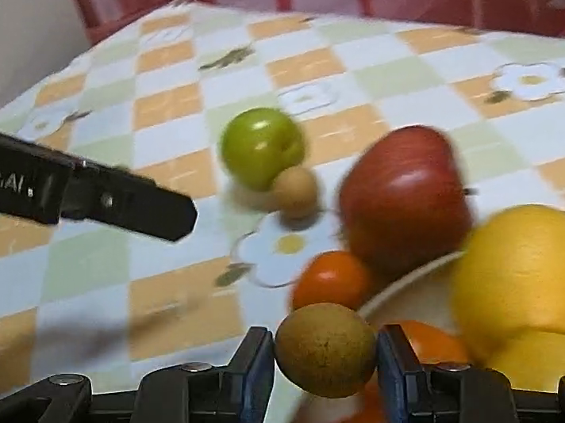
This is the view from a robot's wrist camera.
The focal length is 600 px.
[request] If a photographer sorted just the green fruit near (262, 139) and the small brown fruit near (323, 343) into near and far layers, would the green fruit near (262, 139) go in the background or the foreground?
Options: the background | the foreground
[reply] the background
[request] If the image is covered over from the top downward, is the green fruit near (262, 139) hidden before the small brown fruit near (323, 343)?
Options: no | yes
[reply] yes
[request] When rendering a z-buffer whose values increase with distance from the camera, which has the smaller value, the small brown fruit near (323, 343) or the green fruit near (262, 139)?
Options: the small brown fruit | the green fruit
[reply] the small brown fruit
